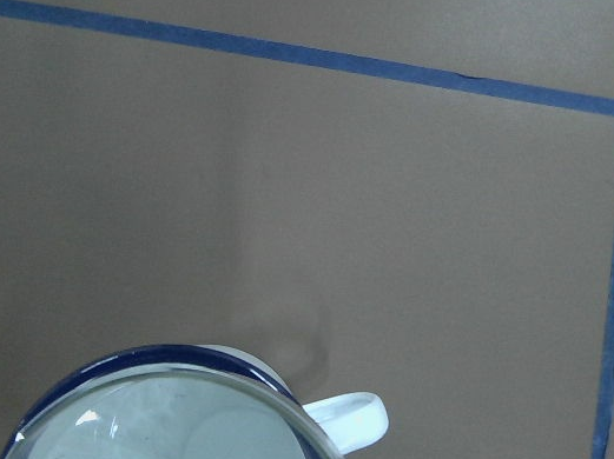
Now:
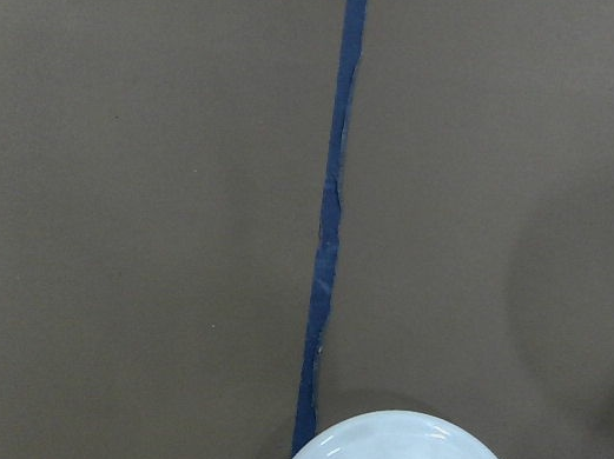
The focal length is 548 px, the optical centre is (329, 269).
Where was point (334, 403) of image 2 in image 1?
out of view
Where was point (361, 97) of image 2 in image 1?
out of view
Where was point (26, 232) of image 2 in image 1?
out of view
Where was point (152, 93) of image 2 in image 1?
out of view
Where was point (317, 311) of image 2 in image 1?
out of view
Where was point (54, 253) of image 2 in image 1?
out of view
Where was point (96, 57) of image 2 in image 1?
out of view
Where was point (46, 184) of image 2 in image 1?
out of view
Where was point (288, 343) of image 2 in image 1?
out of view
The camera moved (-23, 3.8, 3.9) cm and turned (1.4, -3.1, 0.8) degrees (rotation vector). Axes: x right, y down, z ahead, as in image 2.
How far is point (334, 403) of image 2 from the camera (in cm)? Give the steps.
In image 1: out of view, so can't triangulate
Depth by eye ≈ 23.2 cm
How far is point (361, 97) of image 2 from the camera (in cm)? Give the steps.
In image 1: out of view, so can't triangulate
Depth by eye ≈ 24.6 cm
